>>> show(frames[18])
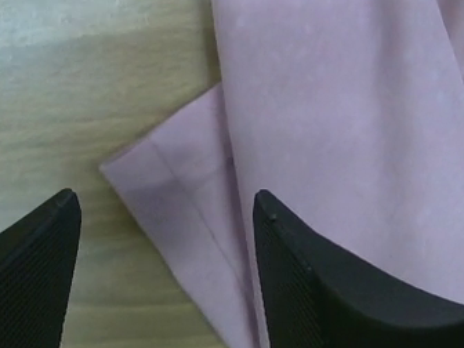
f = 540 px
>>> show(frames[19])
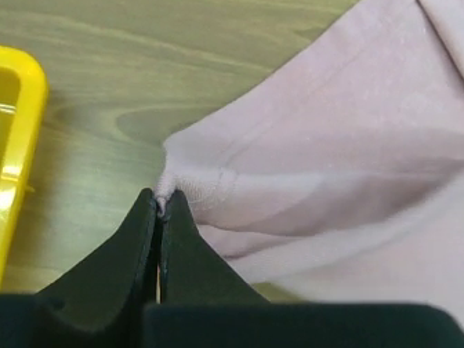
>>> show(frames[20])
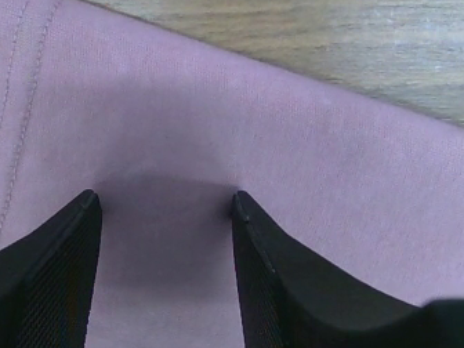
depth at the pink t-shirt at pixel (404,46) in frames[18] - 7 inches
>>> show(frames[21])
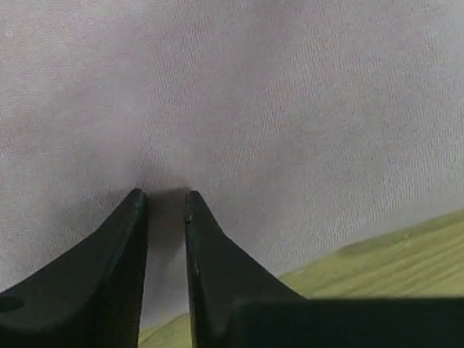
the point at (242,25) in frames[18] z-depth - 7 inches
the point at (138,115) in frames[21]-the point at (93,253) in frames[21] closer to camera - the point at (93,253) in frames[21]
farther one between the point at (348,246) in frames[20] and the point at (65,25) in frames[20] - the point at (348,246) in frames[20]
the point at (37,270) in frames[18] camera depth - 4 inches
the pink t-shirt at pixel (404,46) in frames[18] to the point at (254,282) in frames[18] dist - 4 inches
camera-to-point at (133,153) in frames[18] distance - 7 inches
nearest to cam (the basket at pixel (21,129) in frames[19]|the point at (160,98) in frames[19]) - the basket at pixel (21,129) in frames[19]
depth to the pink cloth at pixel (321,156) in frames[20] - 6 inches
